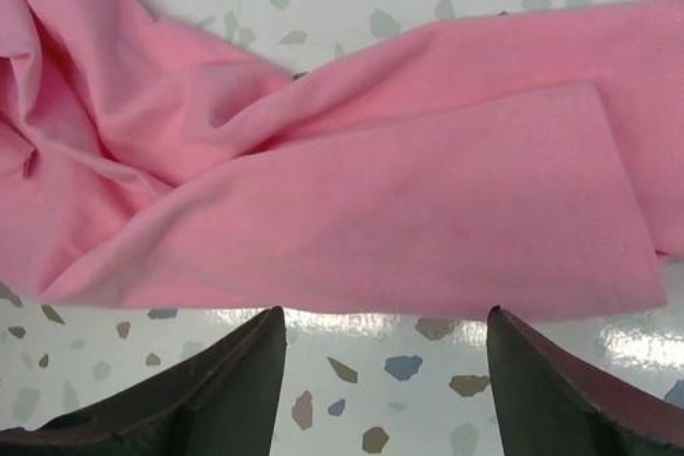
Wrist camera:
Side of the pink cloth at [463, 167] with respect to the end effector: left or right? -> From the hand's current position, the pink cloth is to the right.
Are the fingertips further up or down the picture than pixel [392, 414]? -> The fingertips are further up in the picture.
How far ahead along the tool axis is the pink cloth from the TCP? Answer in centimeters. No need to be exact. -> The axial distance from the jaws to the pink cloth is 8 centimeters.
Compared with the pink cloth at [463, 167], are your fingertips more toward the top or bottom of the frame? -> The fingertips are closer to the bottom edge than the pink cloth at [463, 167].
